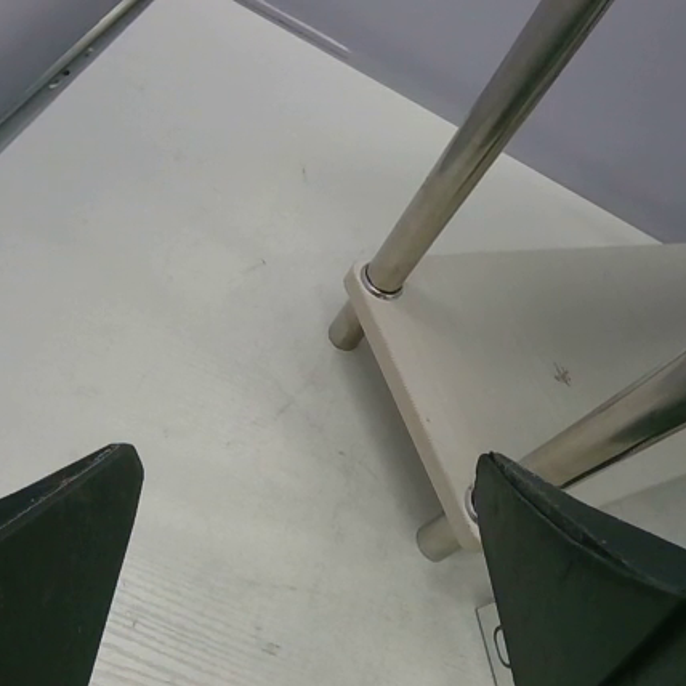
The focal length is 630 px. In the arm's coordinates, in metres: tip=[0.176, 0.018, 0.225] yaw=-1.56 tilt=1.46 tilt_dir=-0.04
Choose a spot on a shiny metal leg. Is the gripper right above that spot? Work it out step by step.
Shiny metal leg: pixel (435, 537)
Spot straight below the gripper: (164, 636)
Gap right in the image ≈ 0.152 m
Gap up in the image ≈ 0.067 m
Image right, in the arm's axes = (cos(yaw), sin(yaw)) = (cos(-1.56), sin(-1.56)) = (0.011, -1.000)
Image up, in the arm's axes = (-sin(yaw), cos(yaw)) = (1.000, 0.011)
Move = gap right × image right + gap up × image up = 0.152 × (0.011, -1.000) + 0.067 × (1.000, 0.011) = (0.069, -0.151) m
New position = tip + move = (0.176, 0.018) + (0.069, -0.151) = (0.245, -0.133) m
Distance to move = √(0.069² + (-0.151)²) = 0.166 m
Lined up (within 0.02 m)? 0.166 ≥ 0.02, so no
